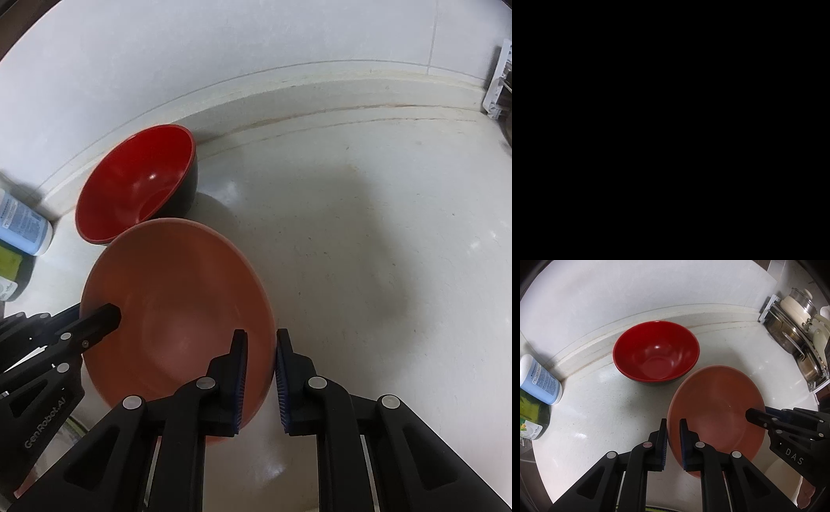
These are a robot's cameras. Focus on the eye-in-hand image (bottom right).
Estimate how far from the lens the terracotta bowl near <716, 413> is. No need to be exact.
about 15 cm

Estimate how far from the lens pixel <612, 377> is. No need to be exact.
about 20 cm

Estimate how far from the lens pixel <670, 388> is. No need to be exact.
about 20 cm

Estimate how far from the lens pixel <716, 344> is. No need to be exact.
about 25 cm

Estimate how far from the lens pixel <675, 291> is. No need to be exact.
about 18 cm

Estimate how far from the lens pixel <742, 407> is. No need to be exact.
about 14 cm

